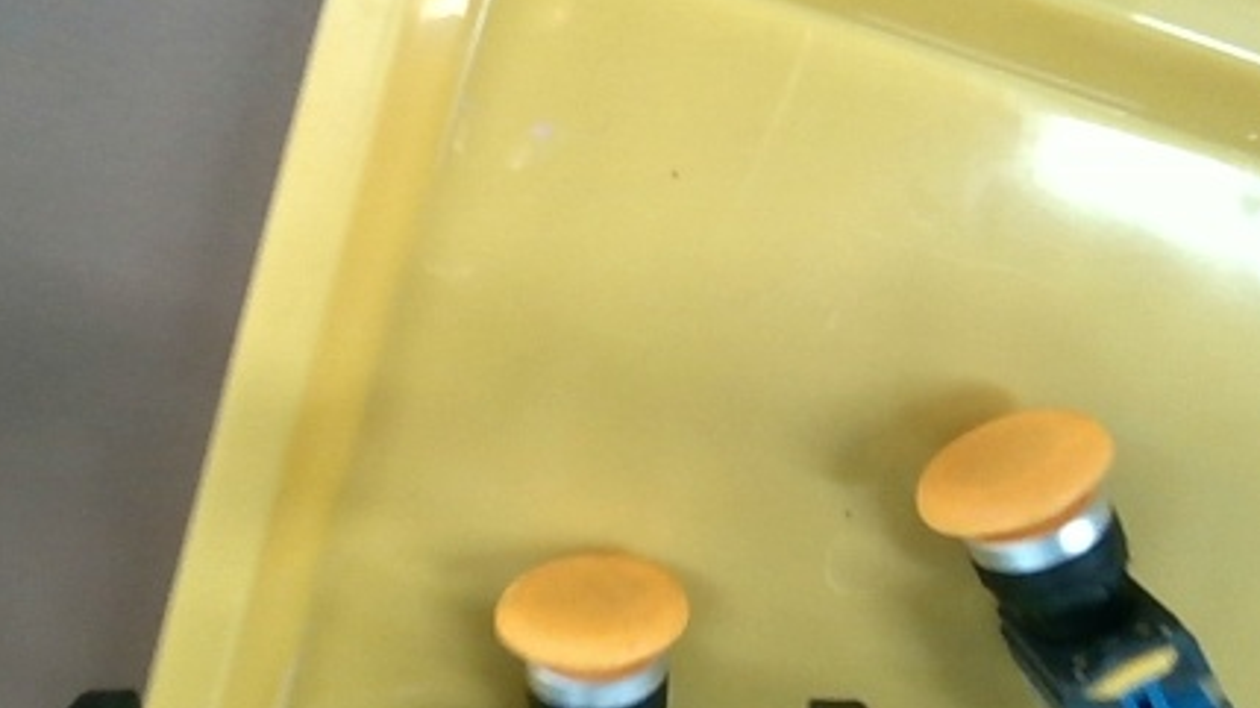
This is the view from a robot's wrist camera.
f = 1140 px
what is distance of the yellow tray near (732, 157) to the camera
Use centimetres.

23.4 centimetres

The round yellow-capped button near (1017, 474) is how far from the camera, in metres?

0.226 metres

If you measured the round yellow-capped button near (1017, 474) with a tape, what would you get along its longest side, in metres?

0.038 metres

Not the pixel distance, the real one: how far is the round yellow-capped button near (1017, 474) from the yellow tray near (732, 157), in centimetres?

8.5 centimetres

